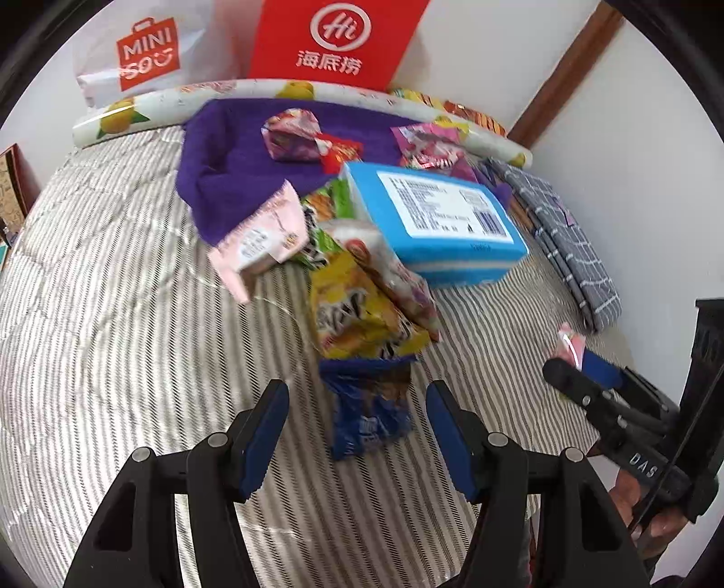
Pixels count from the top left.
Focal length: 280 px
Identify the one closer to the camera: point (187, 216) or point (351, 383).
Point (351, 383).
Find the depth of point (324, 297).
14.6 cm.
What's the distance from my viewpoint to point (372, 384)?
13.6 cm.
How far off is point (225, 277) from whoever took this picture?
16.8 cm.
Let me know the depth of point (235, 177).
17.0 cm.
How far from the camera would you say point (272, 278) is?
18.4 cm.
